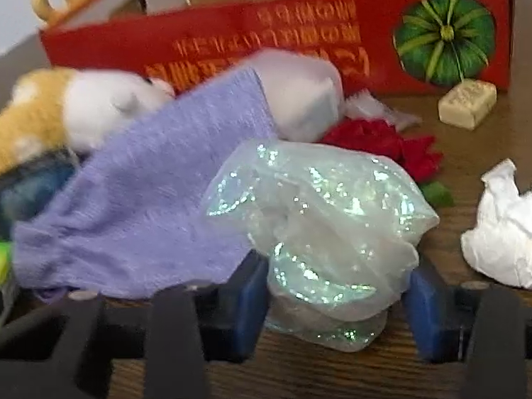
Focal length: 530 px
the small beige block physical width = 2.8 centimetres
